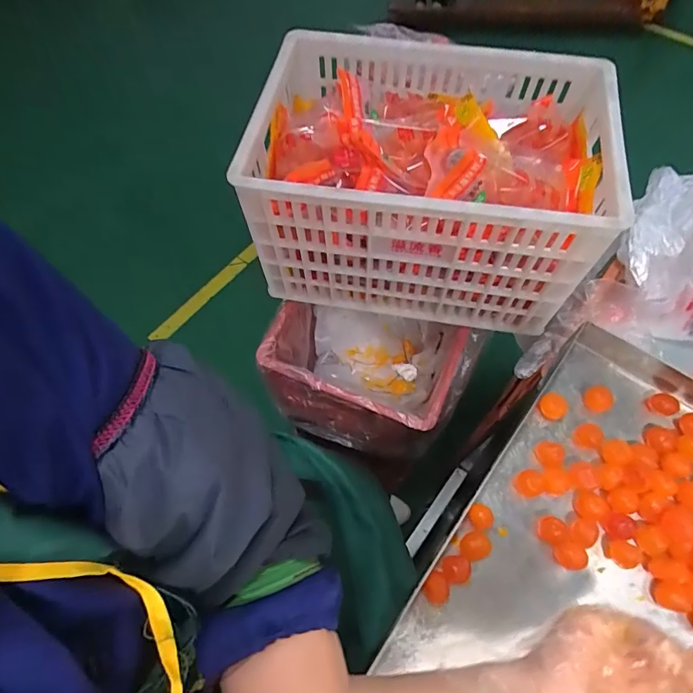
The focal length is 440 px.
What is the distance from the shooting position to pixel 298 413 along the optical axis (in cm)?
86.5

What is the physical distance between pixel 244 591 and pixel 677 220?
0.887 m

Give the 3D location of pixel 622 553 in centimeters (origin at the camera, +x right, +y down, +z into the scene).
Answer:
(28.4, 21.3, 45.3)

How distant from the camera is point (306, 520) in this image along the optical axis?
11.87 inches

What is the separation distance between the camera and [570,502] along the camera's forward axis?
1.587ft

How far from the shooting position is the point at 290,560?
290 millimetres

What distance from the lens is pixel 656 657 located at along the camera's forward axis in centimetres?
28.0

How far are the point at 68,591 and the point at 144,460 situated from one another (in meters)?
0.069

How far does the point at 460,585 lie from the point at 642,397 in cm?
31.7

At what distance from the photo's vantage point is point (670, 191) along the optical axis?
73.3cm

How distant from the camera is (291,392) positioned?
0.785m

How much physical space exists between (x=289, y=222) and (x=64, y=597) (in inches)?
18.54

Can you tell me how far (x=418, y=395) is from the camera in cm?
81.6

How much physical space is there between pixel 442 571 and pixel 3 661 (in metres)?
0.382

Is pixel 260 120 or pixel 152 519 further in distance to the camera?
pixel 260 120

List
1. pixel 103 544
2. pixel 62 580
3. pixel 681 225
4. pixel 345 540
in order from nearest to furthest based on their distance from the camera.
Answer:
pixel 62 580 < pixel 103 544 < pixel 345 540 < pixel 681 225

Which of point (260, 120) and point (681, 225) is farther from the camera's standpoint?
point (681, 225)

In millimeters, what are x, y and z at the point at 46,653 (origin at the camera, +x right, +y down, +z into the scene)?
(-124, 128, 183)

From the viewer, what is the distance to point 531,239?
530 millimetres

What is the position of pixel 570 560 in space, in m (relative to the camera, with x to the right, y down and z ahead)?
(0.232, 0.221, 0.456)

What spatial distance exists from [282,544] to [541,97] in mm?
684

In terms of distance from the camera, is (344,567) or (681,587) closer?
(681,587)

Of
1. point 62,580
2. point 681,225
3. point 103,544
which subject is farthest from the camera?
point 681,225
